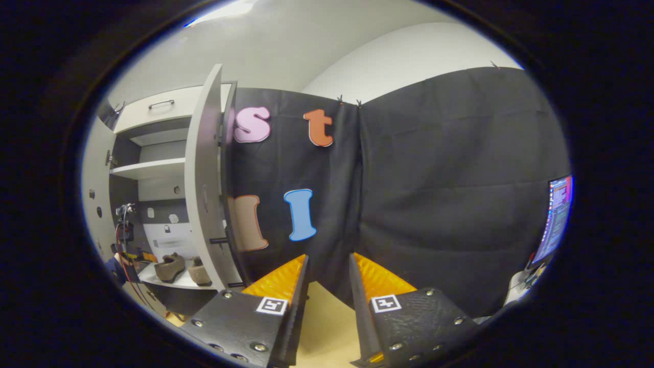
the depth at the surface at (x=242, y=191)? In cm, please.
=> Measured from the camera, the surface at (x=242, y=191) is 68.7 cm away.
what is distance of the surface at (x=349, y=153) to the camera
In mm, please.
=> The depth of the surface at (x=349, y=153) is 968 mm.
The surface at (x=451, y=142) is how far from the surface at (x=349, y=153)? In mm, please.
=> The distance from the surface at (x=349, y=153) to the surface at (x=451, y=142) is 589 mm.
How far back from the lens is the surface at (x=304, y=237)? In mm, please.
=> The depth of the surface at (x=304, y=237) is 834 mm.
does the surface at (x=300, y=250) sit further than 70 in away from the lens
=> no
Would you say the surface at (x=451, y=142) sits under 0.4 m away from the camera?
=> no
